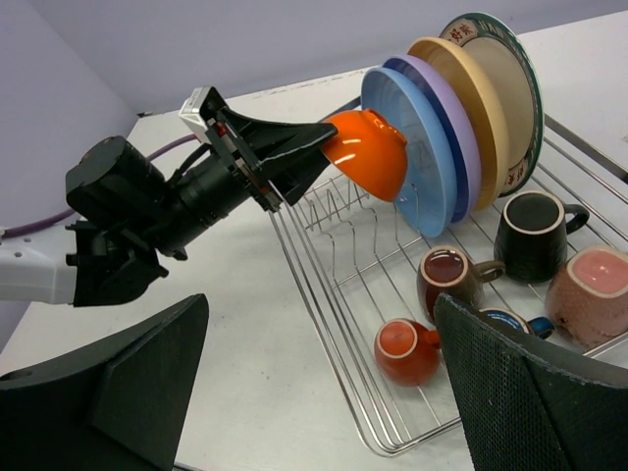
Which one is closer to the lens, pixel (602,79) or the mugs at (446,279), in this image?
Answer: the mugs at (446,279)
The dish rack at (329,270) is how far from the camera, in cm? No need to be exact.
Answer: around 53 centimetres
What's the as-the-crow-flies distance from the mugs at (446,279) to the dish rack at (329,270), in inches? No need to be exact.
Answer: around 8 inches
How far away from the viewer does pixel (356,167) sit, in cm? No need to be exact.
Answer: around 37 centimetres
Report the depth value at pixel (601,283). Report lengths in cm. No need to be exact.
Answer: around 29 centimetres
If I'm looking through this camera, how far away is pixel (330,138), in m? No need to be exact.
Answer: around 0.36 metres
